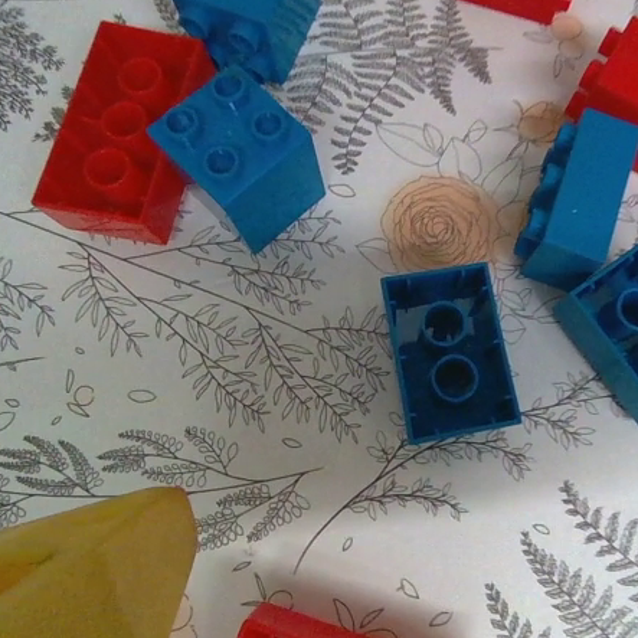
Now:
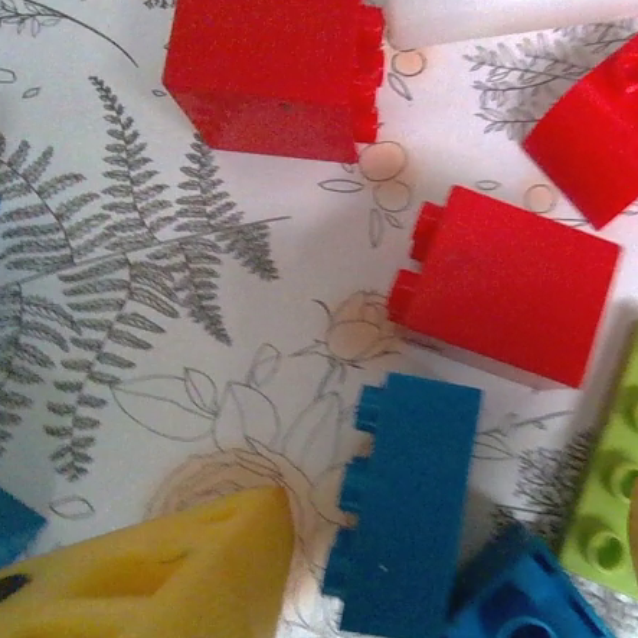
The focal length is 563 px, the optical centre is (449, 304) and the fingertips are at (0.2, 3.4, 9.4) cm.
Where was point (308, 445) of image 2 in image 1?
[499, 184]
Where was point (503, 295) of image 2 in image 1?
out of view
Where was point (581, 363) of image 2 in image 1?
out of view
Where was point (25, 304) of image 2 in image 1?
[328, 66]
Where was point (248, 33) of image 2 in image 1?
out of view
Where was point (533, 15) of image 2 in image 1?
out of view
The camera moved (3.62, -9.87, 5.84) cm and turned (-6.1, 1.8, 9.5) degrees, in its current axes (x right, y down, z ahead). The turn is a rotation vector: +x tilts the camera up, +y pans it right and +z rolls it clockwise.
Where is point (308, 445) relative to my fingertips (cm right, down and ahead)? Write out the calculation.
In image 1: (499, 184)
Lens distortion: small
Without the rotation = (499, 184) rotated by (6.1, -1.8, -9.5) degrees = (456, 115)
Disparity in y = 115 - 445 = -330 px
Pixels from centre = 115 - 304 = -189 px
Depth = (focal length * move down - pixels from centre * move ahead) / disparity = (563 * (-9.87) - (-189) * 5.84) / (-330) = (-5556.81 - (-1103.76)) / (-330) = -4453.05 / (-330) = 13.5 cm
Right of the camera = (x - centre x) * depth / focal length = (308 - 449) * 13.5 / 563 = -3.4 cm
Down from the camera = (y - centre y) * depth / focal length = (445 - 304) * 13.5 / 563 = 3.4 cm
Offset = (right, down, depth) - fingertips = (-3.4, 3.4, 13.5) - (0.2, 3.4, 9.4) = (-3.6, 0.0, 4.1) cm
Between the fingers? no
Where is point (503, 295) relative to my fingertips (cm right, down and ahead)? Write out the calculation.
In image 1: out of view, so can't triangulate
Depth ≈ 11.3 cm
Right of the camera = (x - centre x) * depth / focal length = (503 - 449) * 11.3 / 563 = 1.1 cm
Down from the camera = (y - centre y) * depth / focal length = (295 - 304) * 11.3 / 563 = -0.2 cm
Offset = (right, down, depth) - fingertips = (1.1, -0.2, 11.3) - (0.2, 3.4, 9.4) = (0.9, -3.6, 1.9) cm
Between the fingers? no
